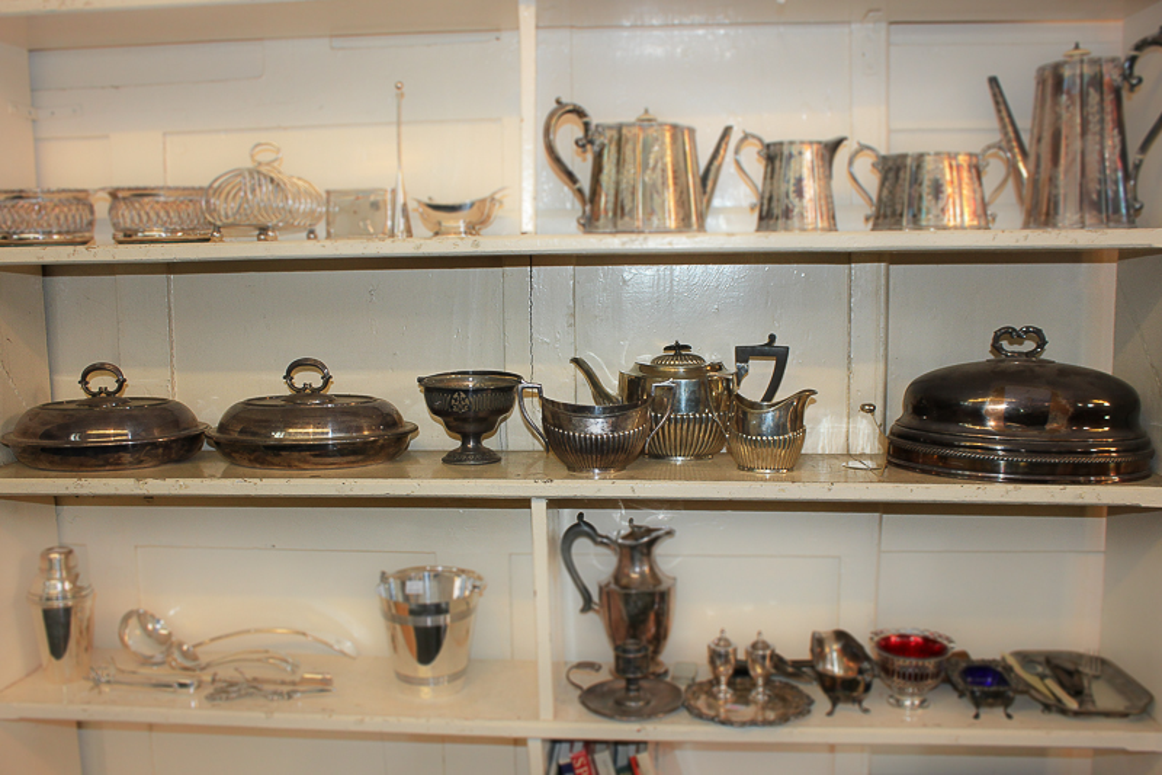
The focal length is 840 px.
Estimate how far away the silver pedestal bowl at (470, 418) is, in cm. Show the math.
Edges: (417, 381), (523, 381)
Real span ~ 18.8 cm
Apparent span = 523 - 417 = 106 px
Depth = focal length * real span / apparent span = 840 * 18.8 / 106 = 149.0 cm
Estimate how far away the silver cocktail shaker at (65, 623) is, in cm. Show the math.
Edges: (61, 545), (61, 683)
Real span ~ 26.3 cm
Apparent span = 683 - 545 = 138 px
Depth = focal length * real span / apparent span = 840 * 26.3 / 138 = 160.1 cm
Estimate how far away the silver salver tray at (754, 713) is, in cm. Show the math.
Edges: (684, 701), (813, 700)
Real span ~ 22.8 cm
Apparent span = sqrt((813 - 684)**2 + (701 - 700)**2) = 129 px
Depth = focal length * real span / apparent span = 840 * 22.8 / 129 = 148.5 cm
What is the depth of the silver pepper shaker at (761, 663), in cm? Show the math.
Edges: (759, 630), (759, 704)
Real span ~ 13.2 cm
Apparent span = 704 - 630 = 74 px
Depth = focal length * real span / apparent span = 840 * 13.2 / 74 = 149.8 cm
